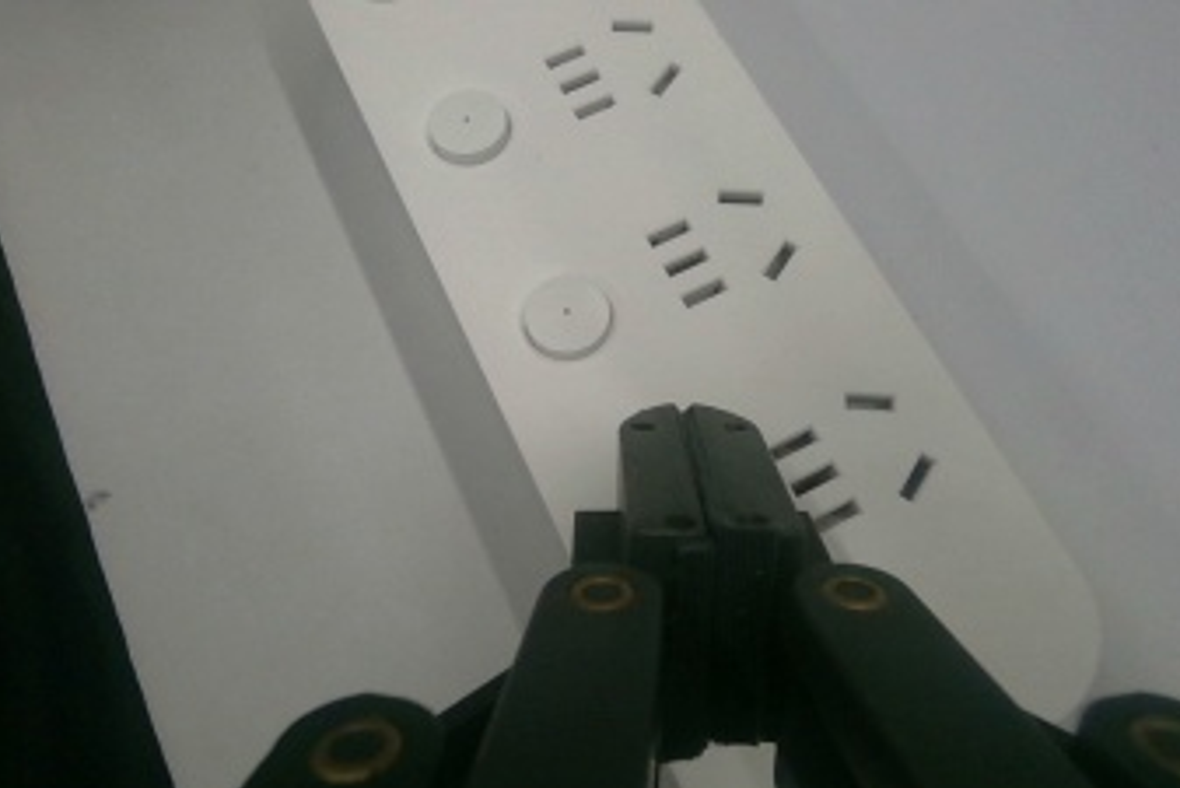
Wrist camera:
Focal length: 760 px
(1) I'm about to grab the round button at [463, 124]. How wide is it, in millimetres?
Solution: 15 millimeters
